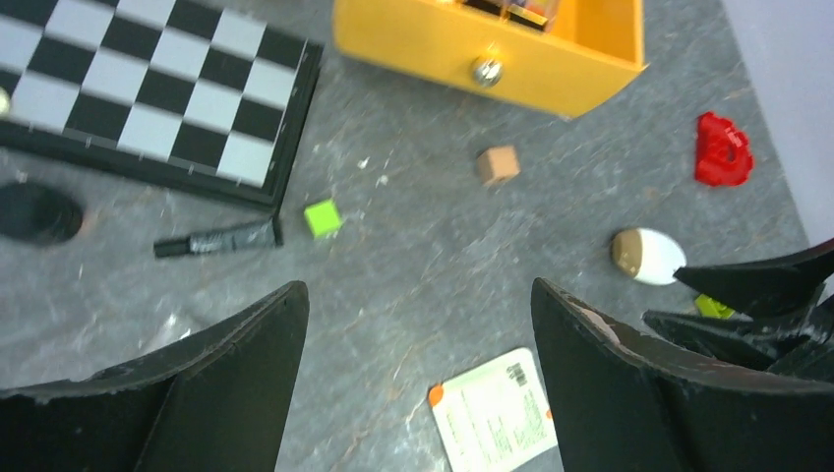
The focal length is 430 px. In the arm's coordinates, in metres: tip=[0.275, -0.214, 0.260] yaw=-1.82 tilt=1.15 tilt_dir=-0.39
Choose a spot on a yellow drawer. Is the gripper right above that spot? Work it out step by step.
Yellow drawer: pixel (430, 38)
Going straight down, the gripper lands at: (337, 323)
Offset right in the image ≈ 0.039 m
Offset up in the image ≈ 0.188 m
Image right, in the arm's axes = (cos(yaw), sin(yaw)) = (cos(-1.82), sin(-1.82)) = (-0.247, -0.969)
Image up, in the arm's axes = (-sin(yaw), cos(yaw)) = (0.969, -0.247)
Move = offset right × image right + offset up × image up = 0.039 × (-0.247, -0.969) + 0.188 × (0.969, -0.247) = (0.173, -0.084) m
New position = tip + move = (0.275, -0.214) + (0.173, -0.084) = (0.448, -0.298) m
Distance to move = √(0.173² + (-0.084)²) = 0.192 m
Lined up (within 0.02 m)? 0.192 ≥ 0.02, so no
